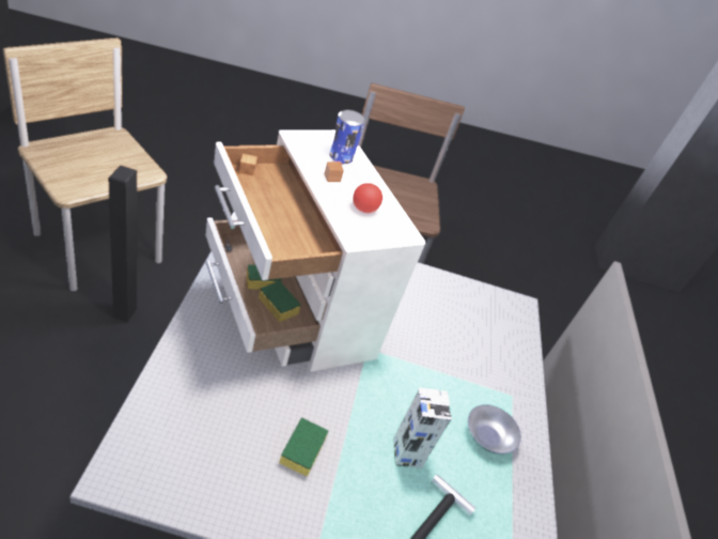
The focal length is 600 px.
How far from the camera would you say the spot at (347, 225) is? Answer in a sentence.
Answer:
The spot at (347, 225) lies at roughly 4.5 feet from the camera.
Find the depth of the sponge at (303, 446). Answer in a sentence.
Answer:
Judging by eye, the sponge at (303, 446) is 4.5 feet from the camera.
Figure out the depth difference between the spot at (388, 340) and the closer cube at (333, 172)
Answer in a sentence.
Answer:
Relative to the camera, the spot at (388, 340) is deeper than the cube at (333, 172) by 0.9 feet.
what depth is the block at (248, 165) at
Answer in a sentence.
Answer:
In this image, the depth of the block at (248, 165) is roughly 5.0 feet.
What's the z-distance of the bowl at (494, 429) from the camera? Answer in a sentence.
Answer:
The depth of the bowl at (494, 429) is 5.2 feet.
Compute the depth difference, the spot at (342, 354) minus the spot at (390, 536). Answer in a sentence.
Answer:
Behind the spot at (390, 536), at a greater camera distance, sits the spot at (342, 354), by 0.9 feet.
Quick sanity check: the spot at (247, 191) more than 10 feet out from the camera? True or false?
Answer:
False
